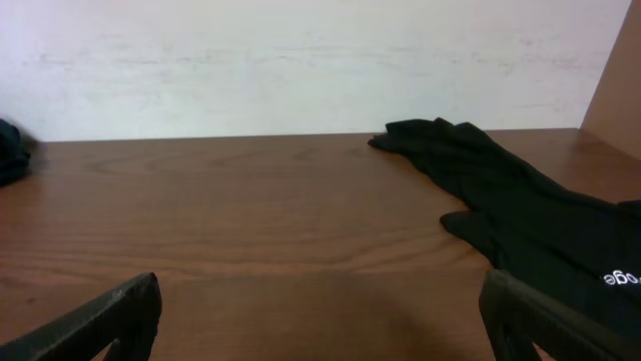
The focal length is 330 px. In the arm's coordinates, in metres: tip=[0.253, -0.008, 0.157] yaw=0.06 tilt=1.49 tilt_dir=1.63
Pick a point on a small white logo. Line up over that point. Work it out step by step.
Small white logo: pixel (617, 279)
Spot straight below the gripper: below the picture
Gap right in the picture ≈ 0.276 m
Gap up in the picture ≈ 0.154 m
Picture right, in the arm's axes = (cos(yaw), sin(yaw)) = (cos(0.06), sin(0.06)) = (0.998, 0.060)
Picture up, in the arm's axes = (-sin(yaw), cos(yaw)) = (-0.060, 0.998)
Move = gap right × picture right + gap up × picture up = 0.276 × (0.998, 0.060) + 0.154 × (-0.060, 0.998) = (0.266, 0.170) m
Goal = tip + move = (0.253, -0.008) + (0.266, 0.170) = (0.519, 0.162) m
Distance to move = √(0.266² + 0.170²) = 0.316 m
Lined up already (within 0.02 m)? 0.316 ≥ 0.02, so no
